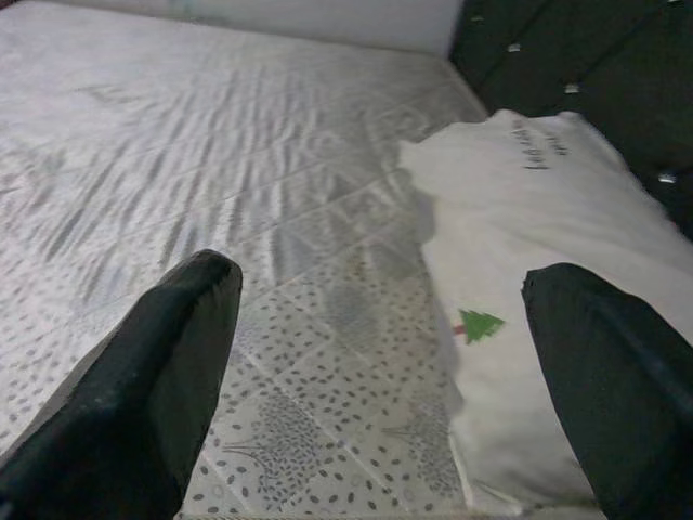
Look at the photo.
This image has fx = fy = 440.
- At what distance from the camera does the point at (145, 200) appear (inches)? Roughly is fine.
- 26 inches
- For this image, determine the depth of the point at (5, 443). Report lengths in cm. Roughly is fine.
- 38 centimetres
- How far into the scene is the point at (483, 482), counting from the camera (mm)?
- 411 millimetres
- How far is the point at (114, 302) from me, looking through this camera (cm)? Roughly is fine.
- 51 centimetres
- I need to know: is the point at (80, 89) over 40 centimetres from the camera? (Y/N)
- Y
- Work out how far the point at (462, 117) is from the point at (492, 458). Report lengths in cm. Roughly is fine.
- 87 centimetres
